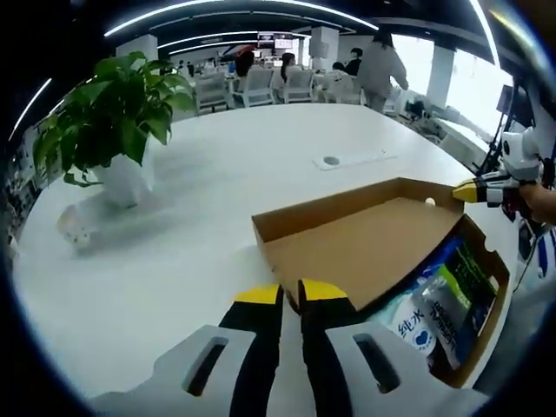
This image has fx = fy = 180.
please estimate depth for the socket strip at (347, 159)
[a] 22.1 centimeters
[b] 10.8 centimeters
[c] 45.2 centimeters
[c] 45.2 centimeters
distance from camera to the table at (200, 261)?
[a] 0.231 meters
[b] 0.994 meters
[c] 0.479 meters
[a] 0.231 meters
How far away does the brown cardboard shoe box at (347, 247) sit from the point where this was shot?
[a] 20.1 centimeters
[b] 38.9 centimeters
[a] 20.1 centimeters
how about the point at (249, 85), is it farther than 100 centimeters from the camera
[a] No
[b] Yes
[b] Yes
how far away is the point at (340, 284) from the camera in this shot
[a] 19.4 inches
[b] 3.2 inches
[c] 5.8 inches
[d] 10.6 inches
[c] 5.8 inches
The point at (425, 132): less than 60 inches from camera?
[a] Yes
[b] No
[b] No
